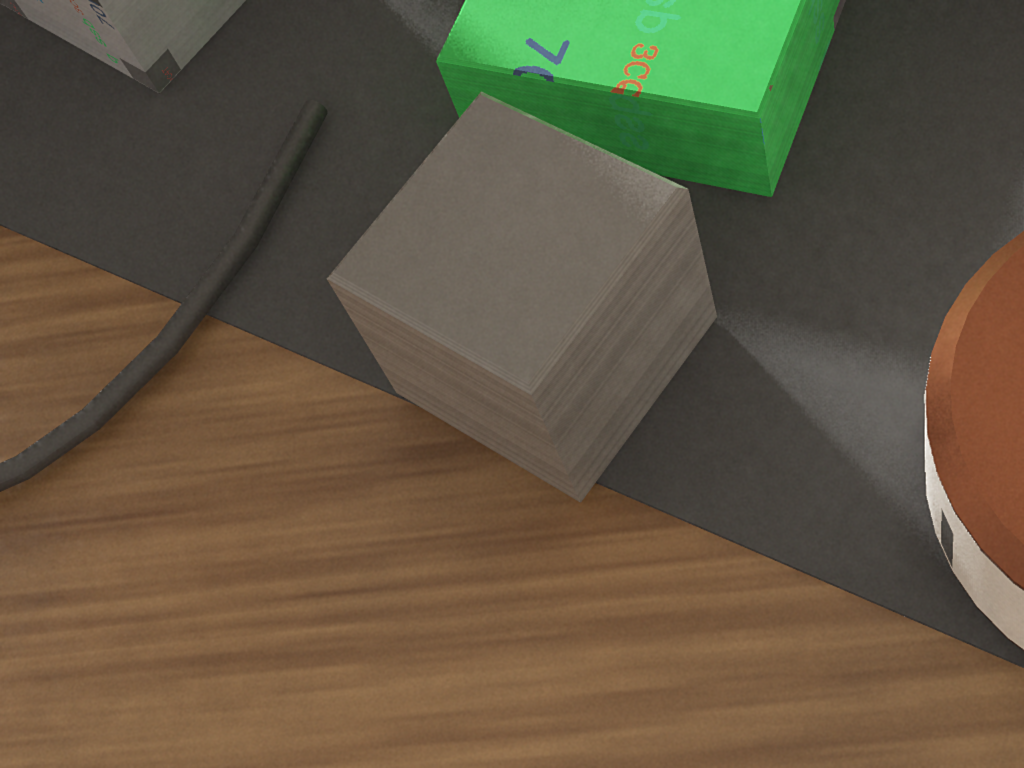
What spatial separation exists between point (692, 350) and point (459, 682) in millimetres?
79

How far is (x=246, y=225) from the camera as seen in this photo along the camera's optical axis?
0.352 meters

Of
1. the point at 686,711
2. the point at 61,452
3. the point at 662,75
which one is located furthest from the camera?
the point at 61,452

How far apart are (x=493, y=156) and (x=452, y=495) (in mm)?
68

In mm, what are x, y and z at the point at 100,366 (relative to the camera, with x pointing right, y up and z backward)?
(-89, 4, -352)

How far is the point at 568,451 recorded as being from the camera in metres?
0.292

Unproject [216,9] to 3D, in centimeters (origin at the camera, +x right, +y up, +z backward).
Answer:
(-7.0, 8.9, -38.5)

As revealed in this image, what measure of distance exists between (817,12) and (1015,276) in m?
0.085

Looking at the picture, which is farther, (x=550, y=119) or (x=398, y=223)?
(x=550, y=119)

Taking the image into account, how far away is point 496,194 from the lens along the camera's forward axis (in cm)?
28.9

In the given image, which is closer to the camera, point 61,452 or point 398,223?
point 398,223

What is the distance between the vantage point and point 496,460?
31.9 cm

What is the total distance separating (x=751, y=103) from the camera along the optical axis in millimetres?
310

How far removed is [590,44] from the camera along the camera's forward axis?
1.068 feet

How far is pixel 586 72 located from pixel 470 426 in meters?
0.074

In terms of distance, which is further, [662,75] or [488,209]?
[662,75]

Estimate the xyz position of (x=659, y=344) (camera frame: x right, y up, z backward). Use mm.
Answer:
(28, 7, -303)

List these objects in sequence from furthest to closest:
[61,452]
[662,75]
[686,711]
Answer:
[61,452]
[662,75]
[686,711]

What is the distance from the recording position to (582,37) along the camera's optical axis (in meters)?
0.327

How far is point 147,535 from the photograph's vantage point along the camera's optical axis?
329 millimetres

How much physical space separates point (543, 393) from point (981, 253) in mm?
100

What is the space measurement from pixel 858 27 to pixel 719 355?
8.4 cm

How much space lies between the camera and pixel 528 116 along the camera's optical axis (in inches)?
11.67
